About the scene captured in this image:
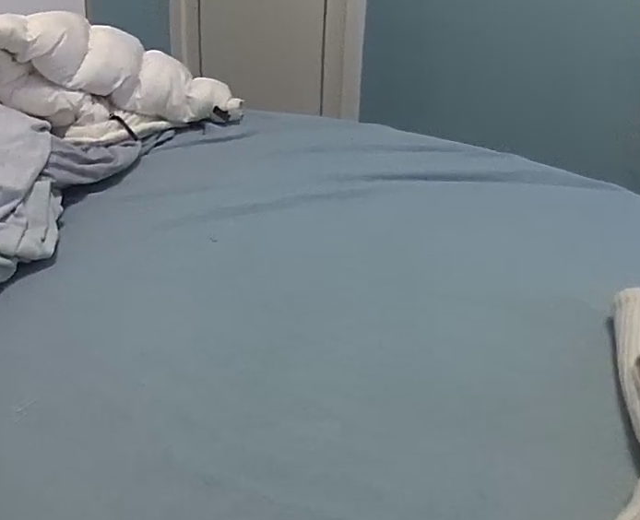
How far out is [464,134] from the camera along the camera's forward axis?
1.802 meters

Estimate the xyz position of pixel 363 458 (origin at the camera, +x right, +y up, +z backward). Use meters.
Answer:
(0.027, -0.125, -0.342)

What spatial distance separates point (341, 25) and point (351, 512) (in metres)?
1.893

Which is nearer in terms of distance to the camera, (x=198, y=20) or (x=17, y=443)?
(x=17, y=443)

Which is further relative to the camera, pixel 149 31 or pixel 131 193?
pixel 149 31

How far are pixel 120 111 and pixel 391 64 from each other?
3.983 feet

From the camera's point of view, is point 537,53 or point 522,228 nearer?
point 522,228

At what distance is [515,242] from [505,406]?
10.17 inches

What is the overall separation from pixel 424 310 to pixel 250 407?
178 mm

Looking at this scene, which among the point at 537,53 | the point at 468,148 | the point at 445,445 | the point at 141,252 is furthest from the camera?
the point at 537,53

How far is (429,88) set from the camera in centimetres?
181.0

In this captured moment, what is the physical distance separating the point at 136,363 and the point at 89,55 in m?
0.576

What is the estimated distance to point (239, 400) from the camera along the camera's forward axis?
15.49 inches

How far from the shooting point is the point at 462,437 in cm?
35.2

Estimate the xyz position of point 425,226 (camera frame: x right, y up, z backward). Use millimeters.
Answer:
(113, 38, -616)

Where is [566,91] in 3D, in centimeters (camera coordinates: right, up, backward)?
(69.1, 54.4, -154.1)

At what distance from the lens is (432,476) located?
32.6 centimetres

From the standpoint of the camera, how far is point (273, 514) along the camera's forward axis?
0.309 m

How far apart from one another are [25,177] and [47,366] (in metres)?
0.279

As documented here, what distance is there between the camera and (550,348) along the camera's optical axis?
1.420 ft

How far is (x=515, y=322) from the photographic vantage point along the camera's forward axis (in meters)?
0.464

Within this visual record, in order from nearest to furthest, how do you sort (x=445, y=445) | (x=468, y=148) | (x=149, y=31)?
(x=445, y=445)
(x=468, y=148)
(x=149, y=31)

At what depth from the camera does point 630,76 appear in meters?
1.404
